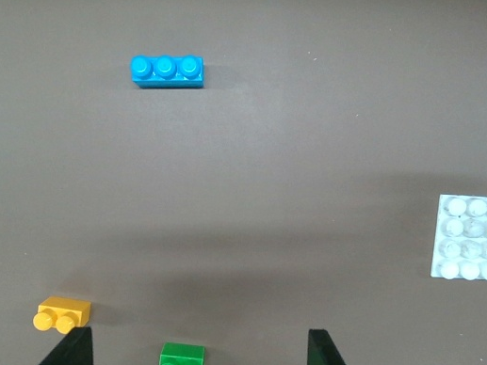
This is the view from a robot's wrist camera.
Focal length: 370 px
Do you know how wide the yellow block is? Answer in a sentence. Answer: A grasp on the yellow block requires a jaw opening of about 6.8 centimetres.
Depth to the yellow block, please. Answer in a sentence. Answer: The picture puts the yellow block at a depth of 51.9 centimetres.
